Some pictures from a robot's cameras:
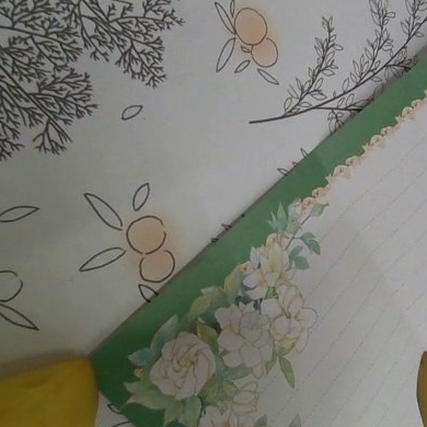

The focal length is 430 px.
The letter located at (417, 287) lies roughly 8.4 cm from the fingertips.
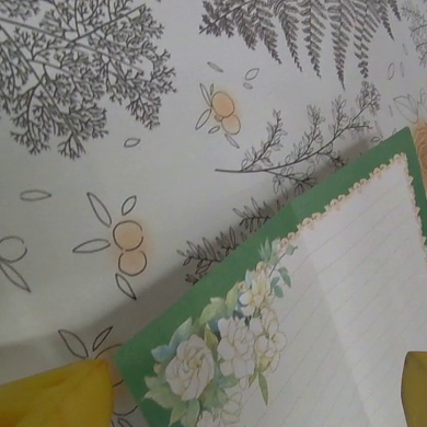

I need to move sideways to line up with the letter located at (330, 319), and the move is 3.1 cm to the right.
